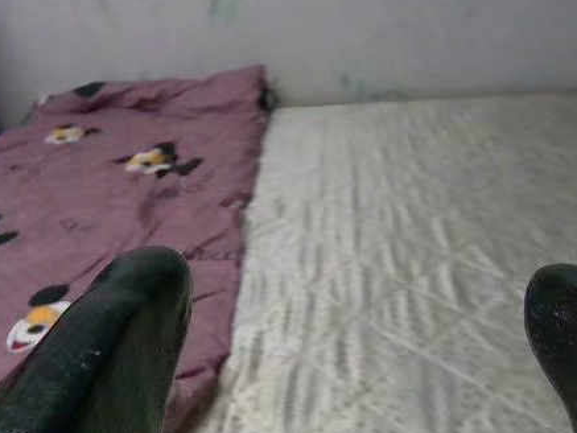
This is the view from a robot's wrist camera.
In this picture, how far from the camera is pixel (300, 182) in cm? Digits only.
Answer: 104.9
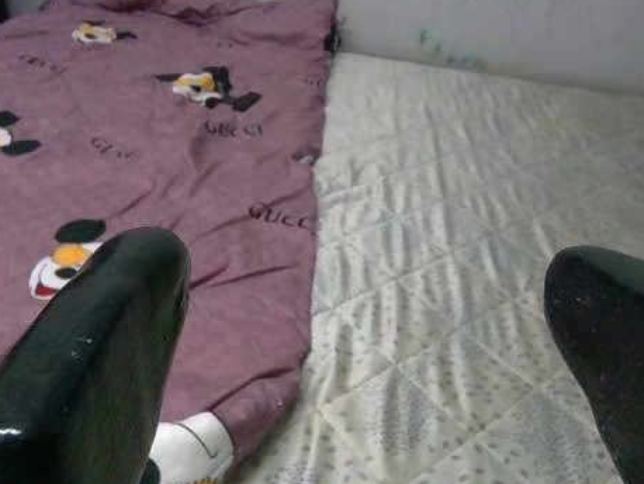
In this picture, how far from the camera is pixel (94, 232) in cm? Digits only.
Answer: 68.1
